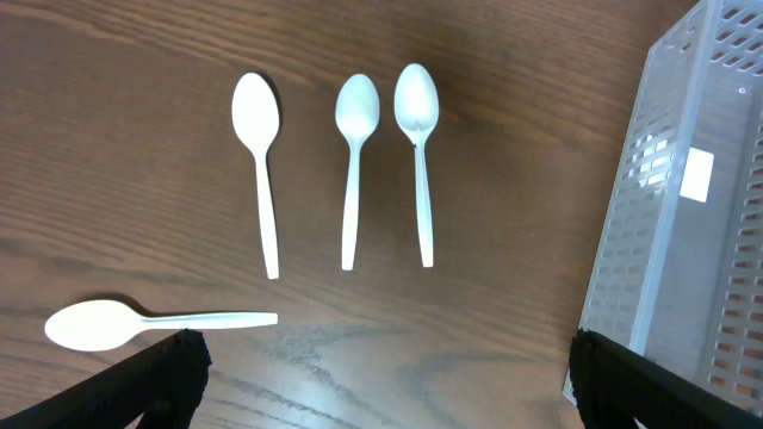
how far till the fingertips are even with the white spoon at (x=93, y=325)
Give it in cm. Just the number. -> 15.9
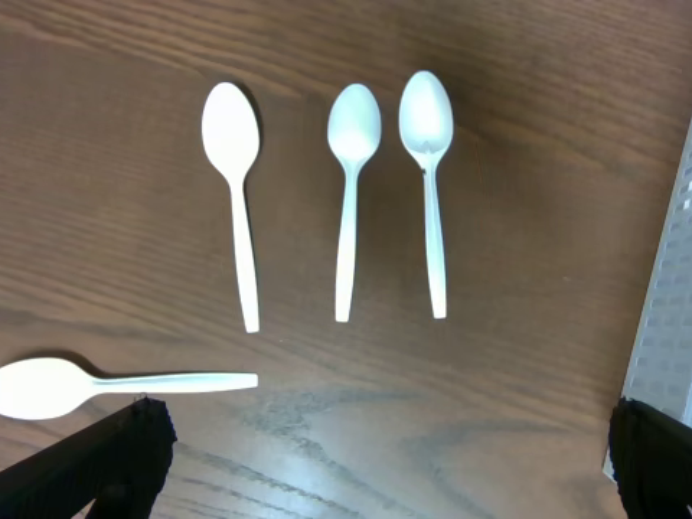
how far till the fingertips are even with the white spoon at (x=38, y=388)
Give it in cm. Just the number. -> 16.1
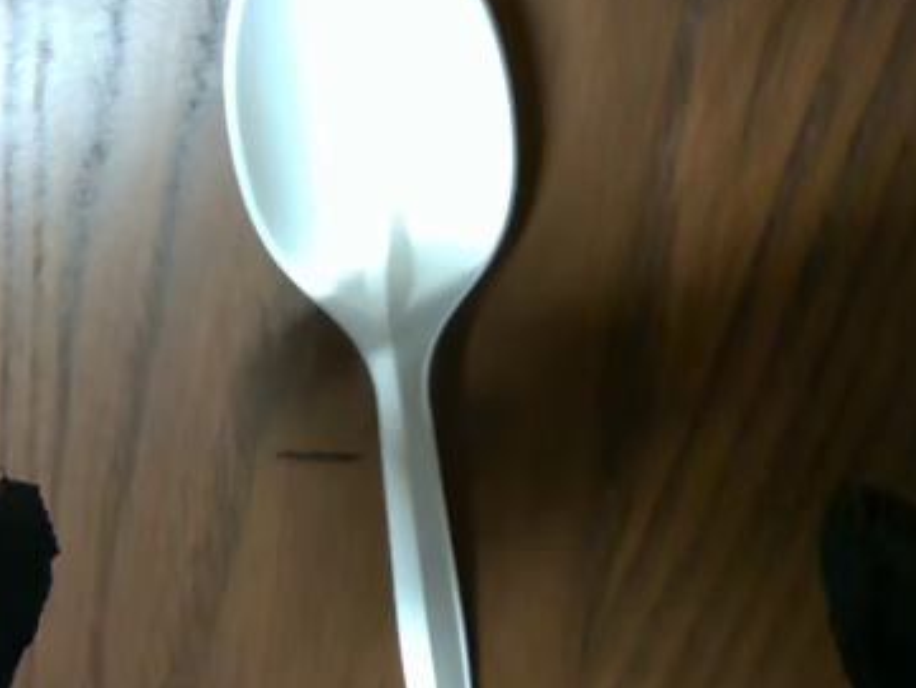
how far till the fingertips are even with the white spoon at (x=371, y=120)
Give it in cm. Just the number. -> 4.2
